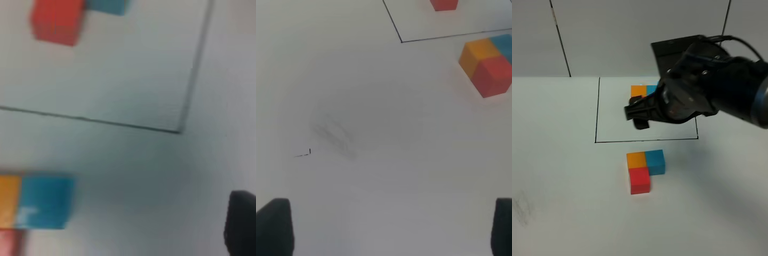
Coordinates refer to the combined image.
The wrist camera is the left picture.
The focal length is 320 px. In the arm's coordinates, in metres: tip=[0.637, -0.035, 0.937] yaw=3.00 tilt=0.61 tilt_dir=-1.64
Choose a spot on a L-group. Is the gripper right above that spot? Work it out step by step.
L-group: at (21, 202)
Where the gripper would land: (97, 203)
Error right in the image ≈ -0.059 m
Error up in the image ≈ 0.002 m
Image right, in the arm's axes = (cos(yaw), sin(yaw)) = (cos(3.00), sin(3.00)) = (-0.990, 0.141)
Image up, in the arm's axes = (-sin(yaw), cos(yaw)) = (-0.141, -0.990)
Move = error right × image right + error up × image up = -0.059 × (-0.990, 0.141) + 0.002 × (-0.141, -0.990) = (0.058, -0.010) m
New position = tip + move = (0.637, -0.035) + (0.058, -0.010) = (0.695, -0.045) m
Length of the move = √(0.058² + (-0.010)²) = 0.059 m
Lined up (within 0.02 m)? 0.059 ≥ 0.02, so no
